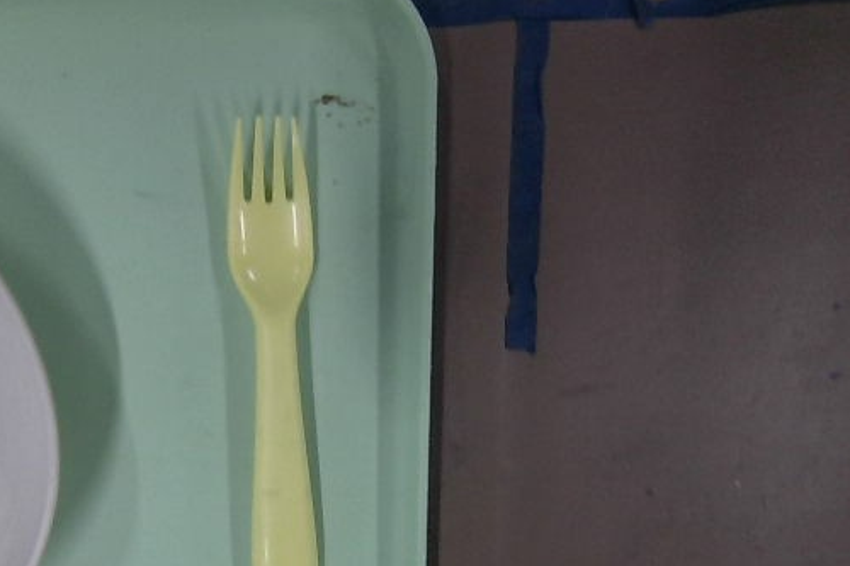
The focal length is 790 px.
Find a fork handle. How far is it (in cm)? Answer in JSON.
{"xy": [283, 519], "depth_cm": 25.8}
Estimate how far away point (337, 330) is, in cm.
24.8
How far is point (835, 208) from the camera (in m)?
0.251
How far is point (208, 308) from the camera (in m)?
0.243
